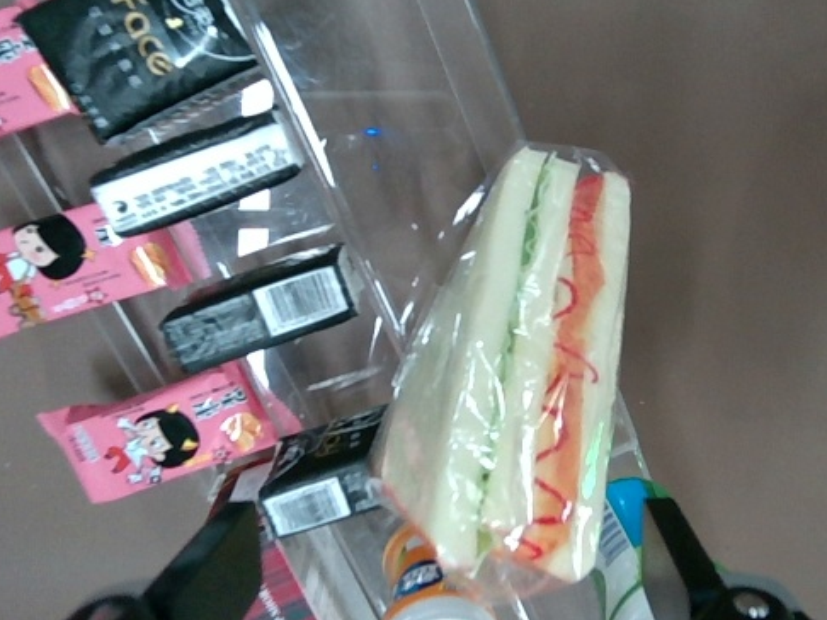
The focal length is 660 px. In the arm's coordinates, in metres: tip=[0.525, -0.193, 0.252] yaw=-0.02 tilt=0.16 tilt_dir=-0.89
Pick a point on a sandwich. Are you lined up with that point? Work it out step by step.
Sandwich: at (516, 365)
Going straight down, the gripper lands at: (454, 477)
Gap right in the image: about 0.020 m
Gap up in the image: about 0.018 m
Image right, in the arm's axes = (cos(yaw), sin(yaw)) = (cos(-0.02), sin(-0.02)) = (1.000, -0.020)
Image up, in the arm's axes = (-sin(yaw), cos(yaw)) = (0.020, 1.000)
Move = gap right * image right + gap up * image up = 0.020 * (1.000, -0.020) + 0.018 * (0.020, 1.000) = (0.020, 0.018) m
Goal = tip + move = (0.525, -0.193) + (0.020, 0.018) = (0.545, -0.175) m
Length of the move = sqrt(0.020^2 + 0.018^2) = 0.027 m
Lined up (within 0.02 m)? 0.027 >= 0.02, so no
